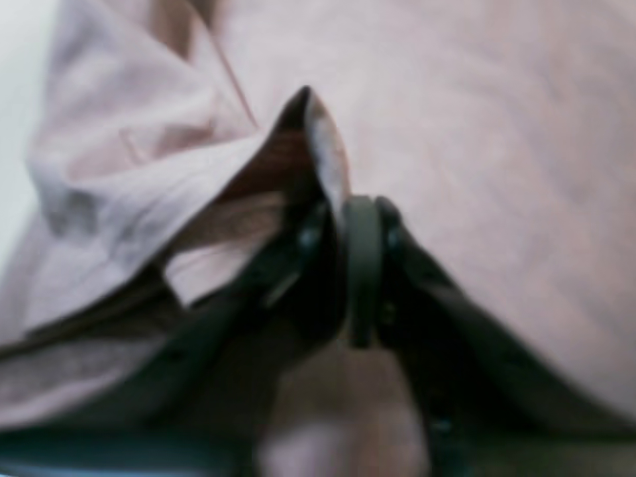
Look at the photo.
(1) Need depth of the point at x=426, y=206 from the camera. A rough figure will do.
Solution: 16 centimeters.
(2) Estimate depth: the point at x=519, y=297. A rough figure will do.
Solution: 15 centimeters.
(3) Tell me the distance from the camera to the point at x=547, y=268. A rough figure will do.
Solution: 15 centimeters.
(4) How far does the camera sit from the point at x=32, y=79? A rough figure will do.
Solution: 20 centimeters.
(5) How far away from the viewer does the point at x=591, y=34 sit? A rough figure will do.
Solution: 20 centimeters.
